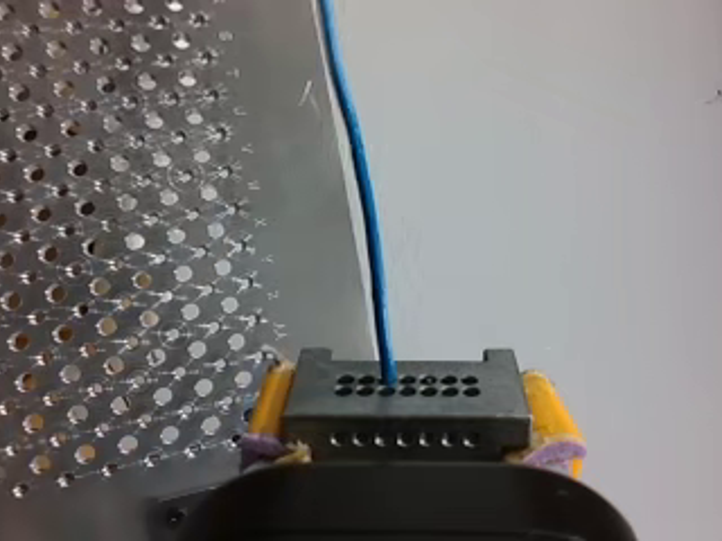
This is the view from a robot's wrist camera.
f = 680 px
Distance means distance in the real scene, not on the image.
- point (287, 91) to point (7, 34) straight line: 5.4 inches
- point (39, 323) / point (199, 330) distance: 2.9 inches
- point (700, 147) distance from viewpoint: 17.5 inches
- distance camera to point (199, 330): 14.0 inches
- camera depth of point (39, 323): 13.4 inches
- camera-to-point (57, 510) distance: 13.2 inches
